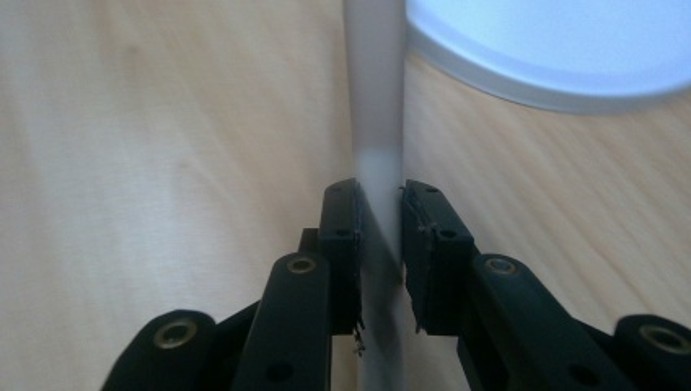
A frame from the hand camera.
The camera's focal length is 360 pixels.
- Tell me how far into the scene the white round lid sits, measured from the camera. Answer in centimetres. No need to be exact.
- About 15 cm
